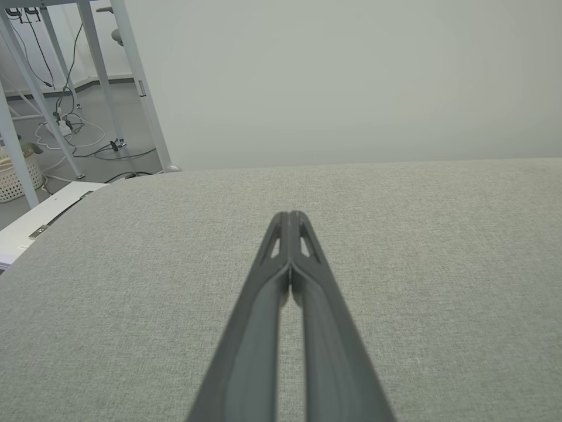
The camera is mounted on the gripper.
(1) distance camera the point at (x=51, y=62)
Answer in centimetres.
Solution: Its depth is about 210.4 cm.
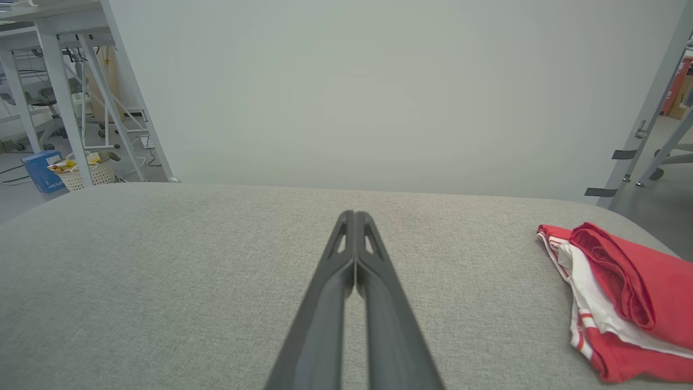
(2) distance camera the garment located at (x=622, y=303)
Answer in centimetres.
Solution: Its depth is about 21.5 cm.
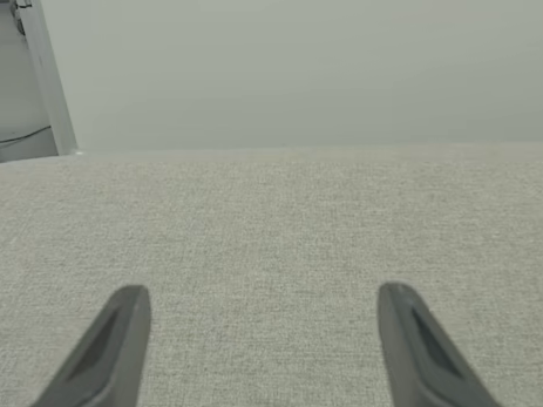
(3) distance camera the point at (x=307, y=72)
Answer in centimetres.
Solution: Its depth is about 67.4 cm.
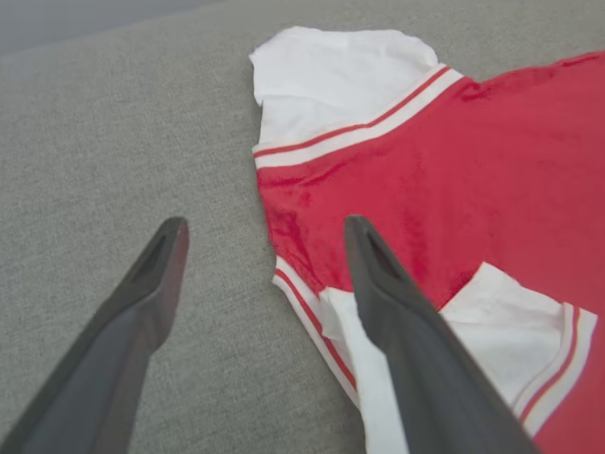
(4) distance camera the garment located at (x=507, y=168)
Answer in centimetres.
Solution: Its depth is about 26.9 cm.
